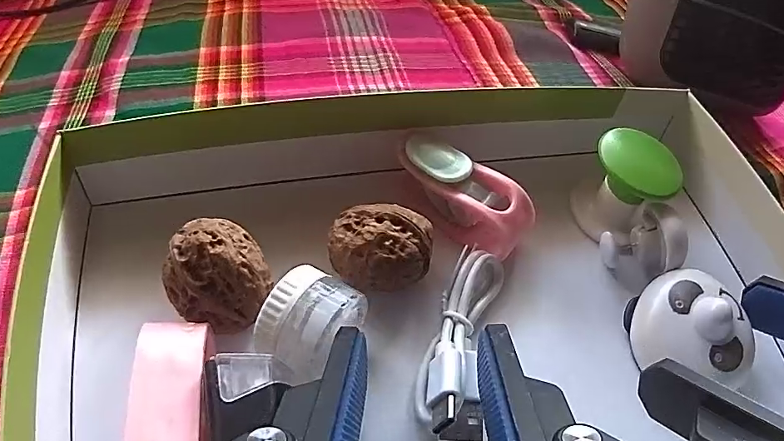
Were this image turned on its side counterclockwise, would the pink tape dispenser be shown below or above the green-topped knob?
below
Is the x-value of the pink tape dispenser larger than that of the green-topped knob in the image?
no
